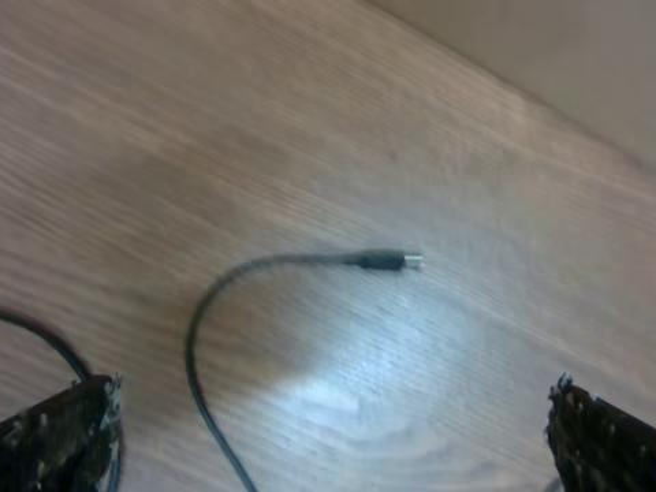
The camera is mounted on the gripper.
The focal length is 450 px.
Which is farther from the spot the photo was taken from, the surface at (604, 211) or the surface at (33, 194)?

The surface at (604, 211)

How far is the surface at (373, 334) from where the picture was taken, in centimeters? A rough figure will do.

Roughly 29 cm

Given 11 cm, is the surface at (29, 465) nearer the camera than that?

Yes

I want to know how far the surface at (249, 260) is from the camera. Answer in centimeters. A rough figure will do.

Roughly 29 cm

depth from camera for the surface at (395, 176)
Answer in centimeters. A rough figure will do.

Roughly 31 cm

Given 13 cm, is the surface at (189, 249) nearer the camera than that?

No

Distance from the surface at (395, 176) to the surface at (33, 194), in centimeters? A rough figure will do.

Roughly 23 cm

